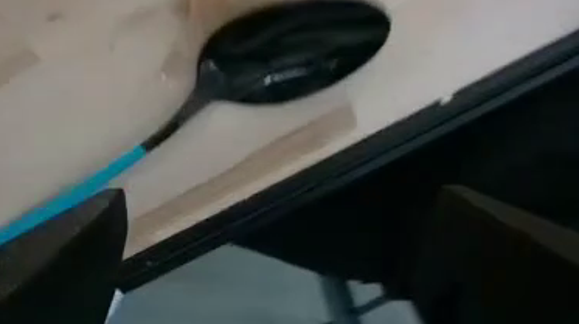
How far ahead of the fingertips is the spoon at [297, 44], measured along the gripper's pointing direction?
3.0 in

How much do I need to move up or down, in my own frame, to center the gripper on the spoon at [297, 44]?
0.8 in up

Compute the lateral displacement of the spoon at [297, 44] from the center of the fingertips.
0.4 in right

